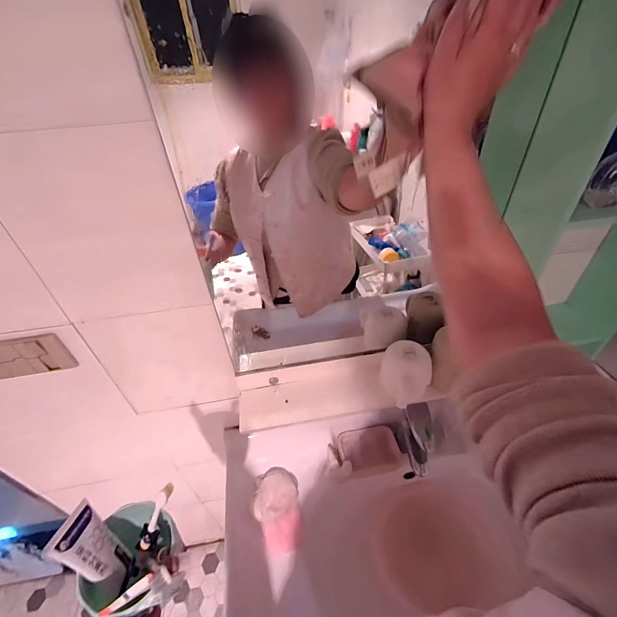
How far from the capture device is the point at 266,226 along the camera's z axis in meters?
0.865

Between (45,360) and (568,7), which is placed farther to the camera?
(45,360)

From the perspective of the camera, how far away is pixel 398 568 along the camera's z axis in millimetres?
651

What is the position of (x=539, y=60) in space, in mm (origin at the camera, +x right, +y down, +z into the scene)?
(274, -295, 376)

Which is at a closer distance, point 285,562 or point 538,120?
point 538,120

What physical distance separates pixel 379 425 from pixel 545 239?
0.519 meters

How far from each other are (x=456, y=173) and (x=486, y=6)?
140 mm

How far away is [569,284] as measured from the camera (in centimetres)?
62.7

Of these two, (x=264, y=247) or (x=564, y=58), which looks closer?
(x=564, y=58)

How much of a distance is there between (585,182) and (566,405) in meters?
0.279

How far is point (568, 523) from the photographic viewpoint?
0.175 m

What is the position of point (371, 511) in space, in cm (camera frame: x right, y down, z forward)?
(13.7, 44.1, 68.9)

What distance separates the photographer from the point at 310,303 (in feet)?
3.375

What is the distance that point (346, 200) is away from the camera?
65.5 cm

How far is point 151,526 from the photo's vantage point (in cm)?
35.1

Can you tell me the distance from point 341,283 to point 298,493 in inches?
25.90

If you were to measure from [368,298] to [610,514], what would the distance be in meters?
0.957

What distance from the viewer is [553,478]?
191 mm

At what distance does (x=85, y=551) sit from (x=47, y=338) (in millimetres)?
311

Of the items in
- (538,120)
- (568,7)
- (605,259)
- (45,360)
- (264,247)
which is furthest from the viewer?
(264,247)

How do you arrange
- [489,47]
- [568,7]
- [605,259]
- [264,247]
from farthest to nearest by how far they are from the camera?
[264,247] → [605,259] → [568,7] → [489,47]

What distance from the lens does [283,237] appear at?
865 millimetres

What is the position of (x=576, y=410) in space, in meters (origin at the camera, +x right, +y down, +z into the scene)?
(0.178, 0.068, 0.212)
